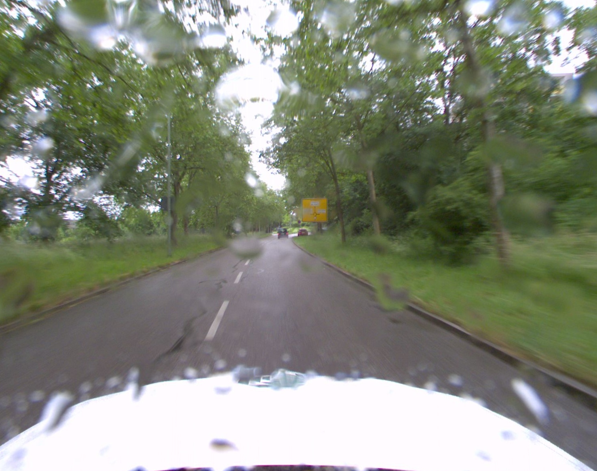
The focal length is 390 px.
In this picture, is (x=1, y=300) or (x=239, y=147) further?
(x=239, y=147)

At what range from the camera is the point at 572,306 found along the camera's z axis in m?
5.96

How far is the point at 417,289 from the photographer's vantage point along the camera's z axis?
896 centimetres

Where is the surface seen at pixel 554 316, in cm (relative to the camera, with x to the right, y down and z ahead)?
(353, 111, 582)

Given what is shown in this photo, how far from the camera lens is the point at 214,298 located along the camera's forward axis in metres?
8.80

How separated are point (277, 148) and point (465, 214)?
64.5 ft

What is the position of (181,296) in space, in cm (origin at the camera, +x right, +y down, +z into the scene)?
(-288, 145, 937)

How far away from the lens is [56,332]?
6145 millimetres

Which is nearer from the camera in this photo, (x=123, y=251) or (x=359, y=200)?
(x=123, y=251)

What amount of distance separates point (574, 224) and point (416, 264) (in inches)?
177

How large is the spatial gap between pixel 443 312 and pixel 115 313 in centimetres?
603

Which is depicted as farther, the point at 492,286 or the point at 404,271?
the point at 404,271

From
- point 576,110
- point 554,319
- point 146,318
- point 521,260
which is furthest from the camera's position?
point 576,110

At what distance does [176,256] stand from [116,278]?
30.2 ft

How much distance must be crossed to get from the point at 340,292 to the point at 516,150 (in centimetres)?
938

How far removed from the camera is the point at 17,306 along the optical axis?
22.7 ft

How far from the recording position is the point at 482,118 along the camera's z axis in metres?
9.24

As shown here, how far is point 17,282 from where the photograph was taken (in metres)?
10.0

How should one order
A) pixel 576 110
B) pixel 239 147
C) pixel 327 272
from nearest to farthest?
1. pixel 576 110
2. pixel 327 272
3. pixel 239 147

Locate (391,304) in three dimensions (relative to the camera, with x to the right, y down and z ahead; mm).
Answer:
(1924, 1424, 8484)

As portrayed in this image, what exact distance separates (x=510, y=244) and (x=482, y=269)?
2.76 feet

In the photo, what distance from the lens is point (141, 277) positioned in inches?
534

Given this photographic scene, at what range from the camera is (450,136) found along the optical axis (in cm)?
2097
